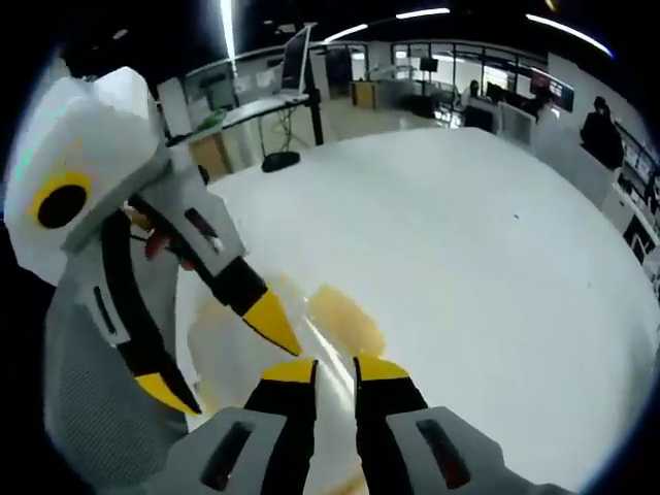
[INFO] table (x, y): (x=464, y=258)
